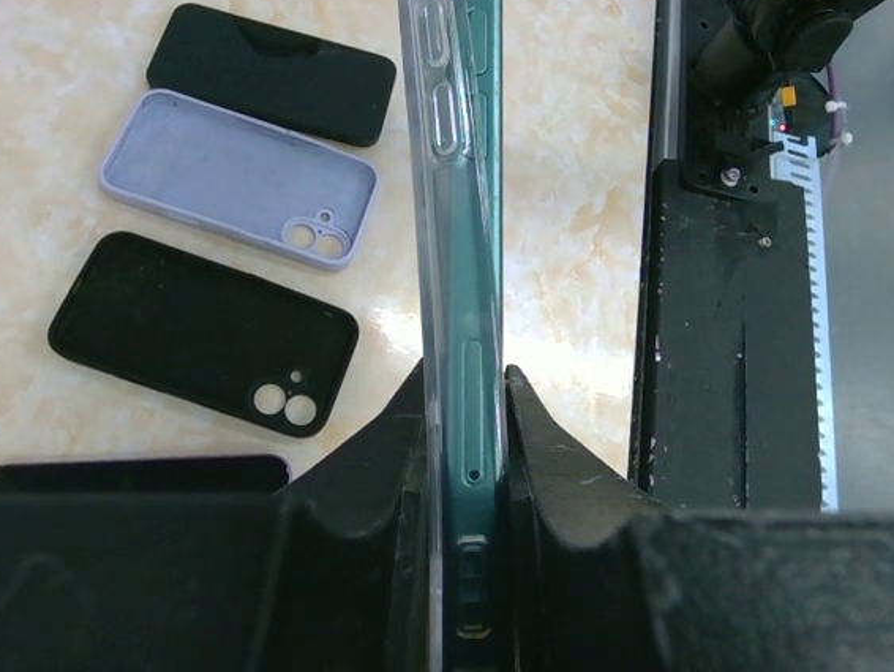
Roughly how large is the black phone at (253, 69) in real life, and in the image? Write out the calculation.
Physical size ≈ 14.9 cm
Edge pixels: (158, 43), (388, 106)
Size in the image = √((388 - 158)² + (106 - 43)²) = 238 px
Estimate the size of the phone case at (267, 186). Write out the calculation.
Physical size ≈ 15.2 cm
Edge pixels: (119, 137), (365, 219)
Size in the image = √((365 - 119)² + (219 - 137)²) = 259 px
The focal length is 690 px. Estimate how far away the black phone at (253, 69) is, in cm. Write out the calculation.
Distance = focal length × physical size / size in the image = 690 × 14.9 / 238 = 43.2 cm
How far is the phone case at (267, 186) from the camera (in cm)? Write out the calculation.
Distance = focal length × physical size / size in the image = 690 × 15.2 / 259 = 40.5 cm
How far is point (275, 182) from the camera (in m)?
0.41
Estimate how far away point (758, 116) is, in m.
0.51
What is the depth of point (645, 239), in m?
0.48
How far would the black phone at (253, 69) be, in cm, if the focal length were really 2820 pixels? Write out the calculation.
Distance = focal length × physical size / size in the image = 2820 × 14.9 / 238 = 176.5 cm
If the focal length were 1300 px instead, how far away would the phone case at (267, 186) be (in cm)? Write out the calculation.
Distance = focal length × physical size / size in the image = 1300 × 15.2 / 259 = 76.3 cm
